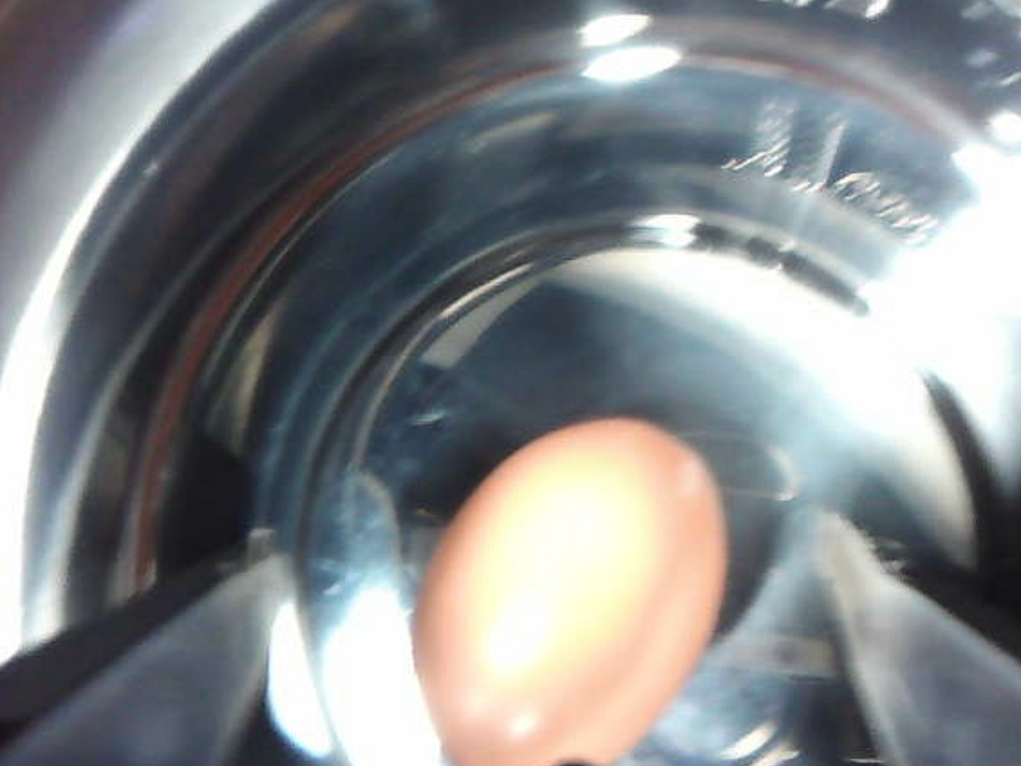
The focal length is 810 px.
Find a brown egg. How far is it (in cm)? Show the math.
Pixel: (573, 584)
Endpoints: (449, 526), (682, 681)
Size in the image = √((682 − 449)² + (681 − 526)²) = 280 px
Physical size ≈ 4.0 cm
Distance from the camera = focal length × physical size / size in the image = 810 × 4.0 / 280 = 11.6 cm
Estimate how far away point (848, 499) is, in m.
0.161
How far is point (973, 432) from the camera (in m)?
0.156
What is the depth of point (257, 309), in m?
0.147
